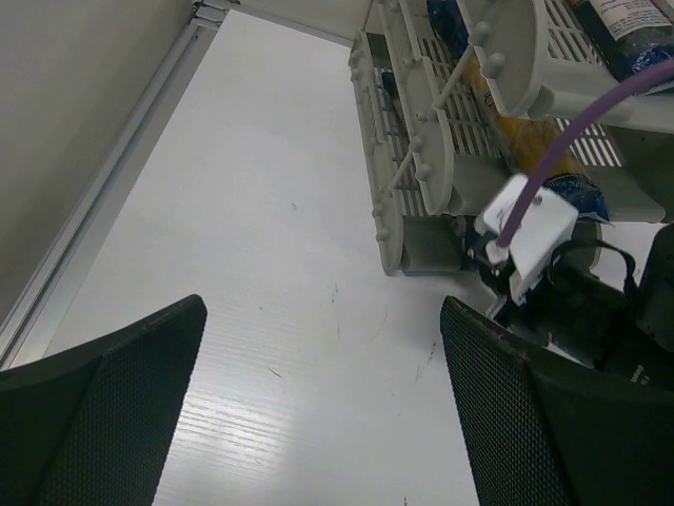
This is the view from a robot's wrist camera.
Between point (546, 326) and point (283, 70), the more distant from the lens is point (283, 70).
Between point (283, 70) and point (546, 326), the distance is 0.420 m.
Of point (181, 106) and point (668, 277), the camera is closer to point (668, 277).
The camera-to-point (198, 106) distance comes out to 0.457 m.
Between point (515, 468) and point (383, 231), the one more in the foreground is point (515, 468).
